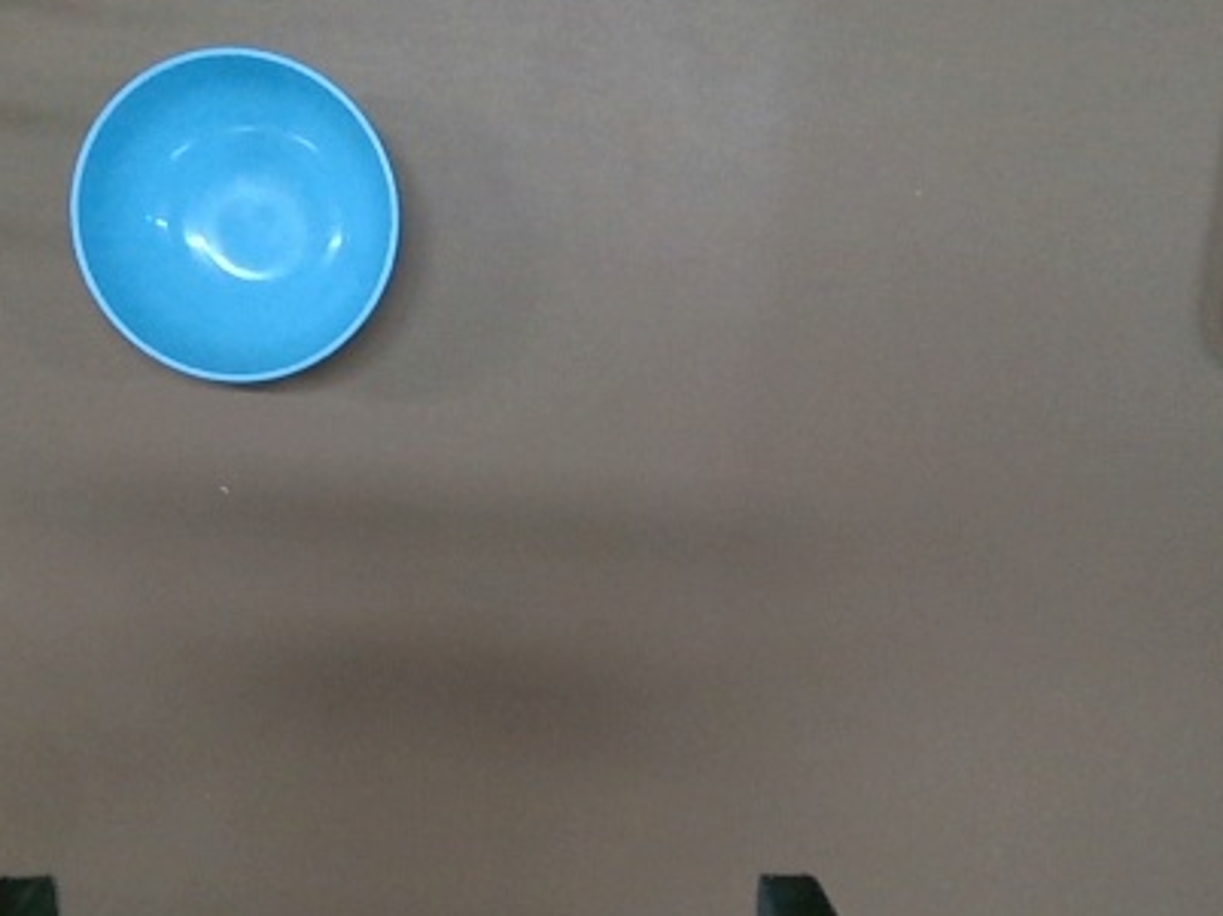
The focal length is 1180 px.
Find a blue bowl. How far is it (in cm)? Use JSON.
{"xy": [229, 181], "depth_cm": 51.6}
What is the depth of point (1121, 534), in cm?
55.5
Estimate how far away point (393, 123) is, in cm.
52.6
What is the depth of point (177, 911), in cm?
58.6
